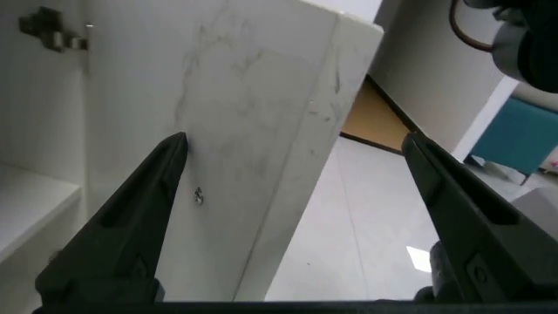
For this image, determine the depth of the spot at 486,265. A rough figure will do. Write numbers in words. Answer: Seven centimetres
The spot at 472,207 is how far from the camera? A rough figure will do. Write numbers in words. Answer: Eight centimetres
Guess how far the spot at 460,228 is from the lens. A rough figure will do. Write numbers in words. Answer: Nine centimetres
